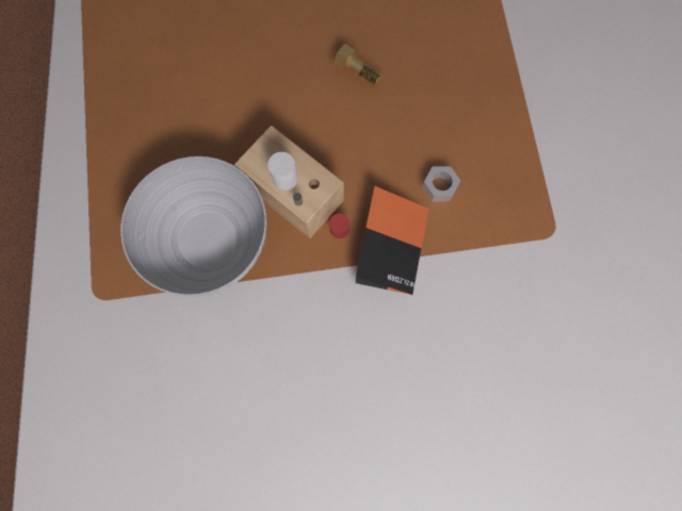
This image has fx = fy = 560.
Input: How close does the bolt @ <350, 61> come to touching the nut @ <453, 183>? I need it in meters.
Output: 0.088
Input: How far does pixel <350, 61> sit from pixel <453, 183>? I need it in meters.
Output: 0.139
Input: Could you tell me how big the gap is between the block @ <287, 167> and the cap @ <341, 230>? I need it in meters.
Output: 0.005
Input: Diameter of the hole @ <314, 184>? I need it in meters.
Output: 0.009
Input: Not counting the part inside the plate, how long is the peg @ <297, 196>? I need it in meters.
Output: 0.012
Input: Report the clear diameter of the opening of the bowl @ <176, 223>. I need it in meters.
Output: 0.105
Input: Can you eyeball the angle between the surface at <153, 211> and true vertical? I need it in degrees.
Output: 38
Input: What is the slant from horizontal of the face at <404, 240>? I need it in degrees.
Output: 30
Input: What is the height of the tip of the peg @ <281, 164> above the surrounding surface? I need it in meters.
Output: 0.028
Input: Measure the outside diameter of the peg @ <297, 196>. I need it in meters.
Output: 0.007
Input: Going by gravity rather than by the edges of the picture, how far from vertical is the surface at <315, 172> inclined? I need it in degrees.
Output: 89
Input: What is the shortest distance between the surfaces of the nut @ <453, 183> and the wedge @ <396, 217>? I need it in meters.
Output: 0.006
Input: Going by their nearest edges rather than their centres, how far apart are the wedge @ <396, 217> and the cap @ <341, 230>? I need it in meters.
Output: 0.013
